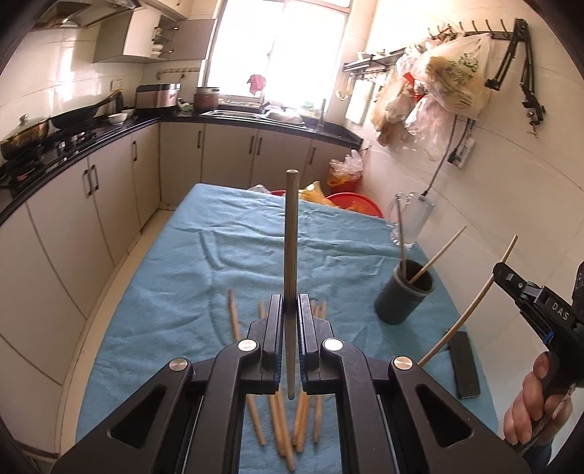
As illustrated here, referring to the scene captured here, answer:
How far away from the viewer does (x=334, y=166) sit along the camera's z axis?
4.371ft

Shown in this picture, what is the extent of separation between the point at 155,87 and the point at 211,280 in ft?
4.92

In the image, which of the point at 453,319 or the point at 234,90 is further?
the point at 234,90

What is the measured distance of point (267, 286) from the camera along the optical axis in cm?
37.9

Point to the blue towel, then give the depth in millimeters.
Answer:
(204, 255), 398 millimeters

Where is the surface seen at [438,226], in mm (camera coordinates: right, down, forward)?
(531, -60, 678)

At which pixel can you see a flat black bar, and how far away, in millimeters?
(464, 365), 293 millimeters

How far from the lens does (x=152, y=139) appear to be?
1.18 metres

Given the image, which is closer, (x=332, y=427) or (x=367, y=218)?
(x=332, y=427)

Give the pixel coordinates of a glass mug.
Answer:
[411,222]

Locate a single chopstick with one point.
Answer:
[291, 233]

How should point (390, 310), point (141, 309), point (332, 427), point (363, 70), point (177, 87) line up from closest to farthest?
point (332, 427), point (141, 309), point (390, 310), point (177, 87), point (363, 70)

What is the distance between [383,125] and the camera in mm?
963

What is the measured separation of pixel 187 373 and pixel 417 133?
0.89 metres

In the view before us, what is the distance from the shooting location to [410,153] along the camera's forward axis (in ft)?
2.84

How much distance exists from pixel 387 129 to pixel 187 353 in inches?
48.18

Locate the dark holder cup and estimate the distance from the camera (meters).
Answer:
(405, 292), 0.323 meters

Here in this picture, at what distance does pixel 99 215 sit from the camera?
2.670 feet

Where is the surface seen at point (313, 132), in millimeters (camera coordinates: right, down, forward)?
(155, -737, 1363)

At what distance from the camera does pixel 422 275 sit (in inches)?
14.10

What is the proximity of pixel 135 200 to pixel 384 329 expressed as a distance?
1.49m

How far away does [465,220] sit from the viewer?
0.55 metres
